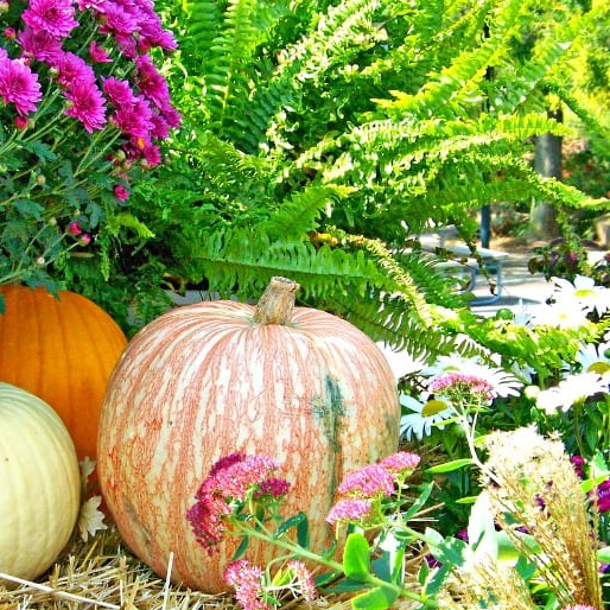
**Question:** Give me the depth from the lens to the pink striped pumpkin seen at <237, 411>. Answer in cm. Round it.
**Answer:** Around 131 centimeters.

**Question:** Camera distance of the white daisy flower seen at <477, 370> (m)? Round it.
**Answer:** Roughly 1.50 meters.

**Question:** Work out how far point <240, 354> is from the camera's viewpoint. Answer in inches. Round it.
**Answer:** Maybe 52 inches.

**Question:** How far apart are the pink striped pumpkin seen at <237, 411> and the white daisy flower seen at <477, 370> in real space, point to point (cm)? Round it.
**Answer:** 33 centimeters or so.

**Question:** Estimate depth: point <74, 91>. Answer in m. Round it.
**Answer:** 1.28 meters.

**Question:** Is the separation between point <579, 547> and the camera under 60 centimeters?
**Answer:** No

